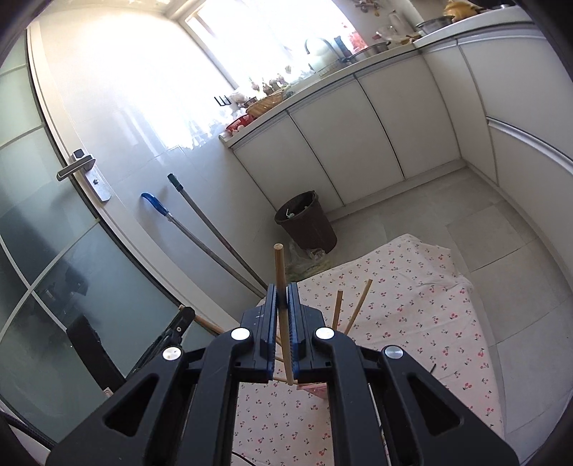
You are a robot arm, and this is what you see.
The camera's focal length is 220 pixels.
How far into the scene is the surface at (365,222), counting from the camera? Report lengths in m. Round it. Just the number. -> 1.19
Can you tell how far the surface at (277,238) is from the camera? Report lengths in m. Round it. Just the number. -> 1.29
the camera and the surface at (264,199) more than 0.8 m apart? Return a boolean. -> true
The surface at (303,92) is it farther from camera than the surface at (206,276)? Return a boolean. -> true
So is the surface at (390,253) further from the camera than 0.86 m, would you say? Return a boolean. -> false
Distance of the surface at (268,405) from the lens? Report lengths in m. Round it. Just the number. -> 0.41
Estimate the true distance between the surface at (390,253) and the surface at (303,92). Report lengths in m. Round it. Just the number. -> 0.88
